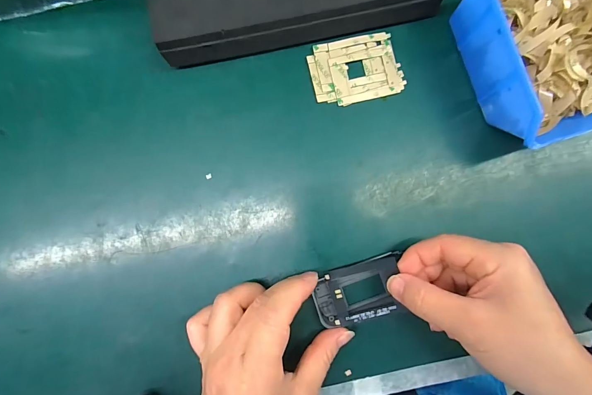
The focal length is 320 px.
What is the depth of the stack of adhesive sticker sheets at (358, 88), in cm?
26.3
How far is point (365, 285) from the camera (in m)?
0.23
